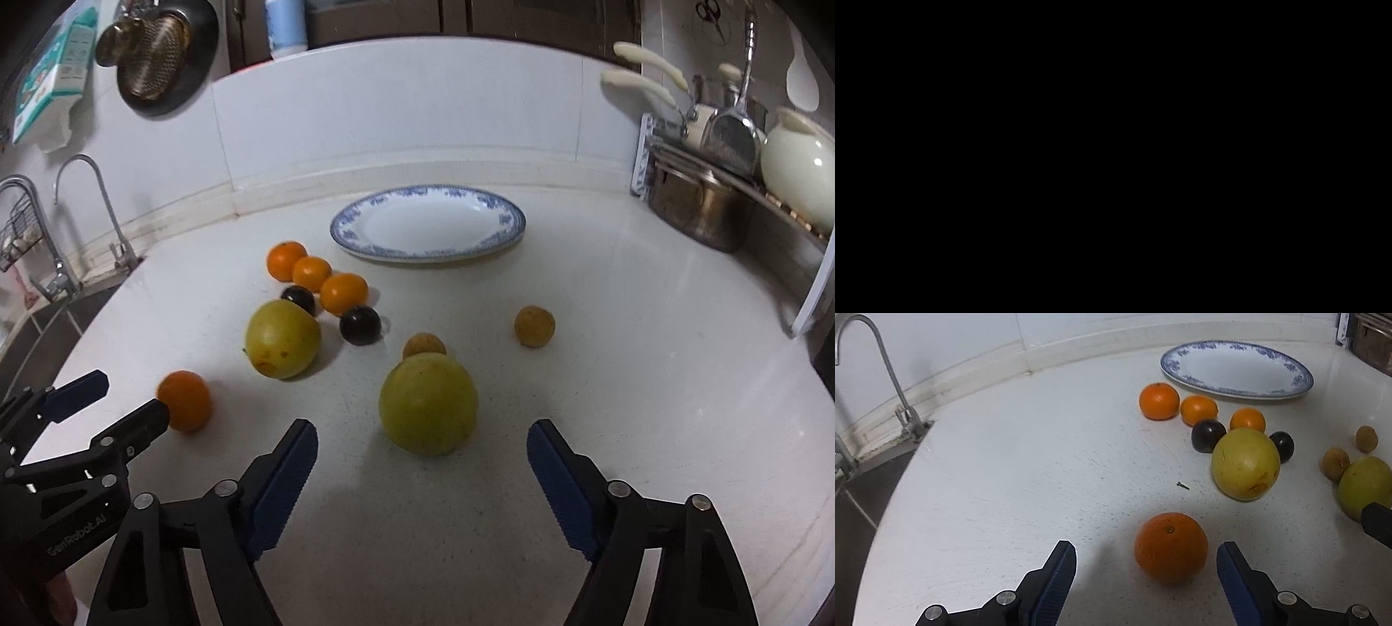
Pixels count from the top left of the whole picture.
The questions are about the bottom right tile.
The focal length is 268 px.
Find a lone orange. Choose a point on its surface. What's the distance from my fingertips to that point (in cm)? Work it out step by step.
Where the fingertips would meet: pixel (1145, 546), depth ≈ 13.1 cm
Lone orange: pixel (1172, 546), depth ≈ 12.7 cm
Forward = object depth - fingertip depth = 12.7 - 13.1 = -0.4 cm
Right of the fingertips ≈ 1.3 cm
Down from the fingertips ≈ -0.1 cm
Distance = sqrt(forward^2 + right^2 + down^2) = sqrt((-0.4)^2 + 1.3^2 + (-0.1)^2) = 1.4 cm
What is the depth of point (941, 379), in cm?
36.8
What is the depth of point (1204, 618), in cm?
12.7
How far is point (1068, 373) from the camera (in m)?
0.388
